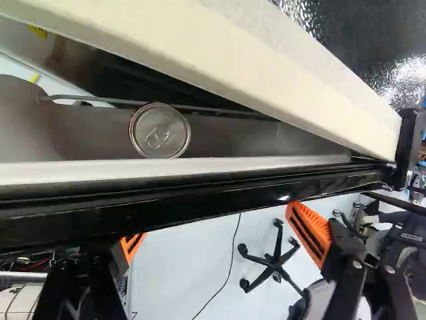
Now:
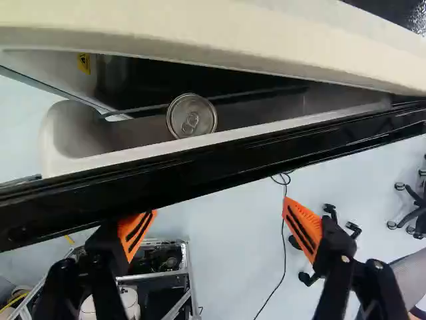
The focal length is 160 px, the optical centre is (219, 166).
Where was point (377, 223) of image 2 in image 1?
hidden
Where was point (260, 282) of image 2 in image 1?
[203, 286]
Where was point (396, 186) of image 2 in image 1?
[334, 212]
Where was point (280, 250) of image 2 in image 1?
[227, 256]
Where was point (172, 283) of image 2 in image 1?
hidden
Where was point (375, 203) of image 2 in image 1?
hidden
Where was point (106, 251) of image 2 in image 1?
on the gripper
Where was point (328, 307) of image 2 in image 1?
on the gripper
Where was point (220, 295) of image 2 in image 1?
[160, 297]
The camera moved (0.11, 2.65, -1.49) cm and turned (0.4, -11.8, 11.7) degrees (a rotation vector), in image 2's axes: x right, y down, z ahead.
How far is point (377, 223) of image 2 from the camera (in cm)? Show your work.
Match in image 1: hidden, so can't triangulate
Depth by eye ≈ 145.0 cm
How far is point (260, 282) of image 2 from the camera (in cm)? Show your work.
Match in image 1: (203, 286)
Lens distortion: small
Corrected for the turn = (203, 286) rotated by (-0.4, 11.8, -11.7) degrees = (261, 287)
Shift in y = 287 - 282 = 5 px, too small to triangulate
Depth by eye ≈ 118.8 cm
